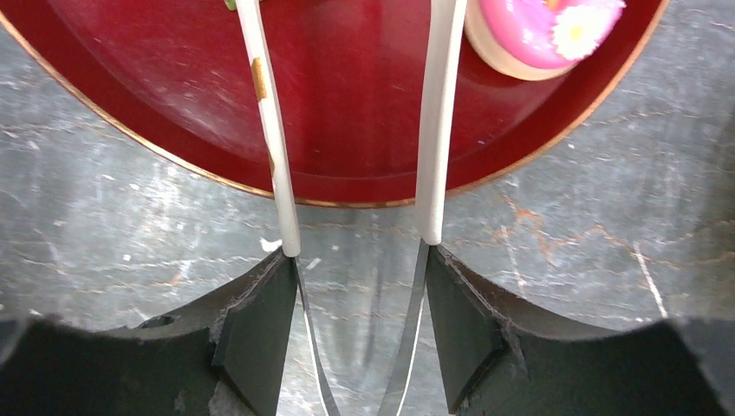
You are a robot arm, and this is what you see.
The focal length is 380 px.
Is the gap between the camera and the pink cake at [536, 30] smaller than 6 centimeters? No.
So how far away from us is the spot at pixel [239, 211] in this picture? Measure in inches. 6.9
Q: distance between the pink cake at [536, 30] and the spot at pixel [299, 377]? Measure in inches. 7.7
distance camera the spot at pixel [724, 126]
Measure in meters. 0.220
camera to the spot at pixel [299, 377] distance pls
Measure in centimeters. 19.4
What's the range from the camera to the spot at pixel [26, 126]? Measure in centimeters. 15.3
